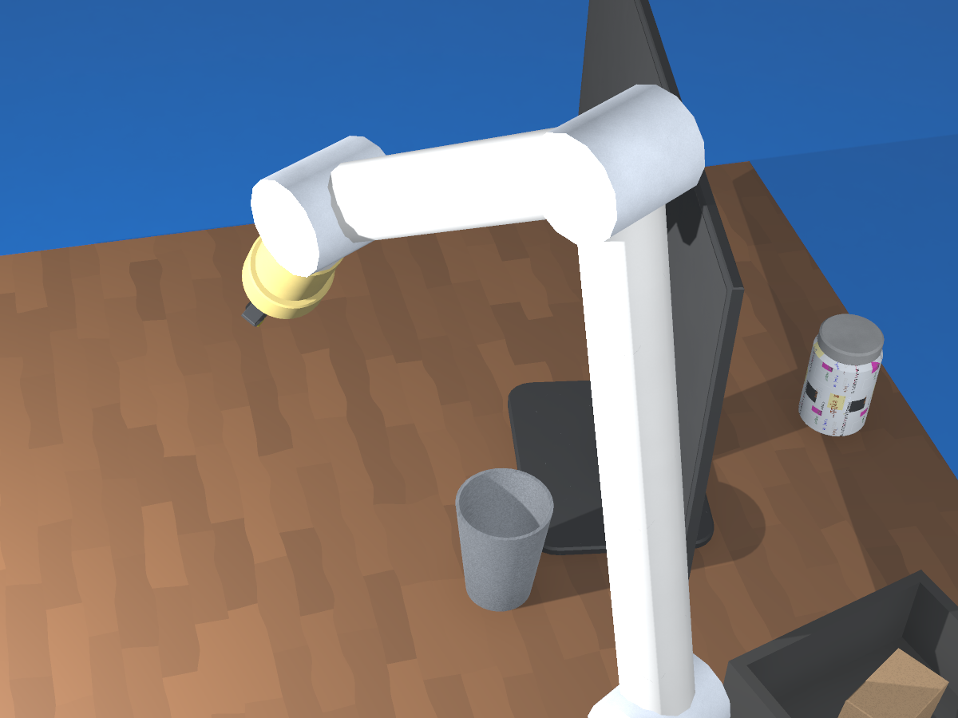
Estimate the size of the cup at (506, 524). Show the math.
Real span ≈ 12.2 cm
Edges: (499, 468), (517, 607)
Span in the image = √((517 − 499)² + (607 − 468)²) = 140 px
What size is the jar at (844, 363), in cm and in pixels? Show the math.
Real span ≈ 11.9 cm
Edges: (827, 434), (856, 315)
Span in the image = √((856 − 827)² + (434 − 315)²) = 122 px
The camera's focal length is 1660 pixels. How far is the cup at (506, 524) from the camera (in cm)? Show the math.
Distance from the camera = focal length × real span ÷ span in the image = 1660 × 12.2 ÷ 140 = 144.7 cm
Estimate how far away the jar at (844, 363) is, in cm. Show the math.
Distance from the camera = focal length × real span ÷ span in the image = 1660 × 11.9 ÷ 122 = 161.9 cm
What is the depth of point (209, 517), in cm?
149.9
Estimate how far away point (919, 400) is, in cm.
295.4
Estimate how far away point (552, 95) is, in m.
3.638
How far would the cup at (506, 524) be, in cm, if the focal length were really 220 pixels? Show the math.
Distance from the camera = focal length × real span ÷ span in the image = 220 × 12.2 ÷ 140 = 19.2 cm
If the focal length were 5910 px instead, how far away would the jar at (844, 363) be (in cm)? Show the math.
Distance from the camera = focal length × real span ÷ span in the image = 5910 × 11.9 ÷ 122 = 576.5 cm
